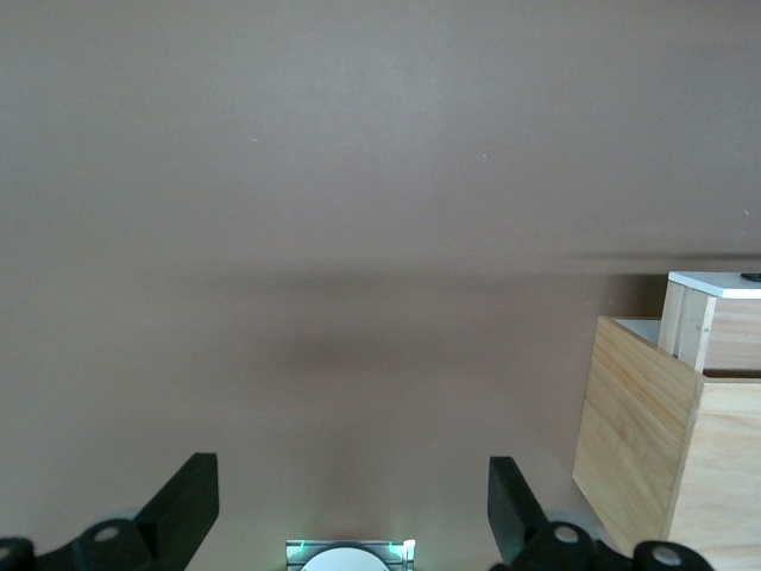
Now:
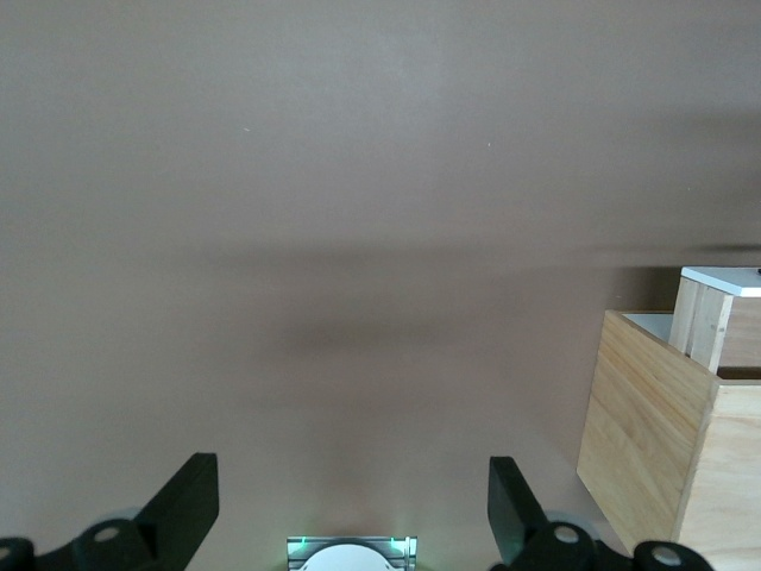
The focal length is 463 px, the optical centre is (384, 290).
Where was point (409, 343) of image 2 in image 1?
[408, 346]
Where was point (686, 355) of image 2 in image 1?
[674, 356]
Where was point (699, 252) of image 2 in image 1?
[687, 260]
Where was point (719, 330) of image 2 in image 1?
[704, 330]
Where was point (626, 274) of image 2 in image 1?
[617, 281]
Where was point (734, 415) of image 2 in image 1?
[719, 412]
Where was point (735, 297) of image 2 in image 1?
[718, 299]
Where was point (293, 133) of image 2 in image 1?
[298, 144]
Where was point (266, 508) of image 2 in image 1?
[266, 511]
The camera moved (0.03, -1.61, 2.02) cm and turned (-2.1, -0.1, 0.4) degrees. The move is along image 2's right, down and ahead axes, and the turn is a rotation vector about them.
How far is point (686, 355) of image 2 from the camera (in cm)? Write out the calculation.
Match in image 1: (674, 356)
Lens distortion: small
With the camera's turn undone = (674, 356) rotated by (2.1, 0.1, -0.4) degrees = (674, 337)
Shift in y = 337 − 355 = -18 px
Pixels from centre = 337 − 290 = 47 px
Depth = (focal length × move down − pixels from centre × move ahead) ÷ shift = (463 × (-1.61) − 47 × 2.02) ÷ (-18) = (-745.43 − 94.94) ÷ (-18) = -840.37 ÷ (-18) = 46.7 cm
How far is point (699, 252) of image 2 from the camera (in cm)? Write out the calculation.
Match in image 1: (687, 260)
Lens distortion: small
With the camera's turn undone = (687, 260) rotated by (2.1, 0.1, -0.4) degrees = (689, 241)
Shift in y = 241 − 252 = -11 px
Pixels from centre = 241 − 290 = -49 px
Depth = (focal length × move down − pixels from centre × move ahead) ÷ shift = (463 × (-1.61) − (-49) × 2.02) ÷ (-11) = (-745.43 − (-98.98)) ÷ (-11) = -646.45 ÷ (-11) = 58.8 cm
